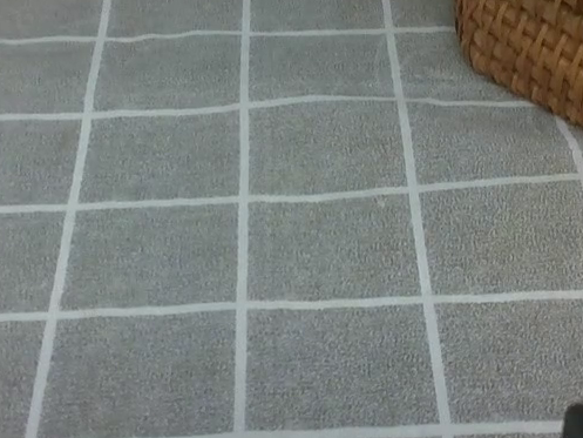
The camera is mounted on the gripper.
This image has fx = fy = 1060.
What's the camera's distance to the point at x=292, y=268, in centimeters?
29.0 centimeters.
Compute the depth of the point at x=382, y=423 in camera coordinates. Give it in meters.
0.254 meters.
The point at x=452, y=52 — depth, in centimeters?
35.6 centimeters.
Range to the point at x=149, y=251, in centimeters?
29.7 centimeters.
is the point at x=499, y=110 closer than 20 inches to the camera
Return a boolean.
True
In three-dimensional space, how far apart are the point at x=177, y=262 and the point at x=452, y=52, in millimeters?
127 millimeters.
